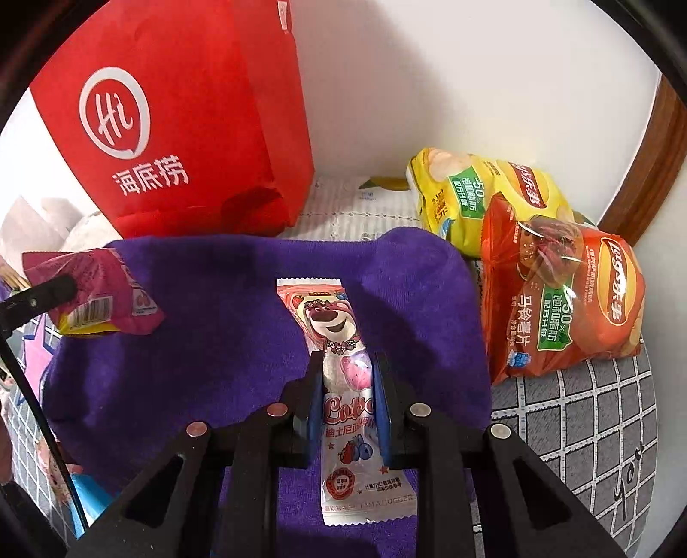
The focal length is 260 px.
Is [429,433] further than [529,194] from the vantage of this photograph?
No

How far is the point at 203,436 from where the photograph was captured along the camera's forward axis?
60 millimetres

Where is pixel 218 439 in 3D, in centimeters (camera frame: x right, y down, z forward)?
(-4.0, 4.5, 6.4)

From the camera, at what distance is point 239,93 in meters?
0.107

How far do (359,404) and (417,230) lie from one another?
13.1 cm

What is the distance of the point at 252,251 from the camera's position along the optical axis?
176 mm

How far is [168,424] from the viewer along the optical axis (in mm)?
137

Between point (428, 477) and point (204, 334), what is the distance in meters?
0.177

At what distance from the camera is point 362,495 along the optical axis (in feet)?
0.249

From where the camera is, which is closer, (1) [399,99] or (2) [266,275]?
(2) [266,275]

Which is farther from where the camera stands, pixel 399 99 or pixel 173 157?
pixel 399 99

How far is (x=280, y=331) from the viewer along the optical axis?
0.561ft

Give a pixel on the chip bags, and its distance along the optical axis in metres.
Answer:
(557,283), 0.124 metres

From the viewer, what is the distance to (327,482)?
0.080m

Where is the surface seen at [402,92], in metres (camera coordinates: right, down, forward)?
(0.052, -0.191, 0.197)

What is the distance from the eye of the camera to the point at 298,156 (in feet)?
0.677

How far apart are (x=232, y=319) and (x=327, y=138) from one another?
20.2 cm

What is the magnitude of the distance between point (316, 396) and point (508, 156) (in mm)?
315
